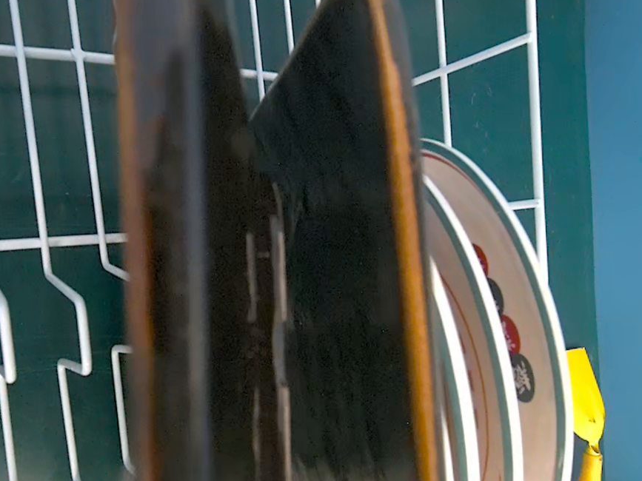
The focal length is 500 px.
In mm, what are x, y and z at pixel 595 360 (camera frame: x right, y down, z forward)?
(313, 135, 621)

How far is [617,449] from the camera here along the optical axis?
2.125ft

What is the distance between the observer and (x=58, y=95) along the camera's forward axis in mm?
233

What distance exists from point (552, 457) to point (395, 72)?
0.454 ft

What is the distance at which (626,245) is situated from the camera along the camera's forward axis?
2.052 ft

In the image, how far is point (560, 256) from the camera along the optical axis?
56.1 cm

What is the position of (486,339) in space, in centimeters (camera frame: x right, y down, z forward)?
(4.9, 2.9, 15.8)

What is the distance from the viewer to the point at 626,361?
63.5cm

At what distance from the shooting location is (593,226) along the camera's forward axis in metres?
0.646

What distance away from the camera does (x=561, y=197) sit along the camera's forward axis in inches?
22.33

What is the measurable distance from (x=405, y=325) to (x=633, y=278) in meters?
0.644

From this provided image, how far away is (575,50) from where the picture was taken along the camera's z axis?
595 millimetres

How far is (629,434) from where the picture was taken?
63.8 cm

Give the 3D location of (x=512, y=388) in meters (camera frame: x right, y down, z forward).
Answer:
(0.055, 0.042, 0.153)
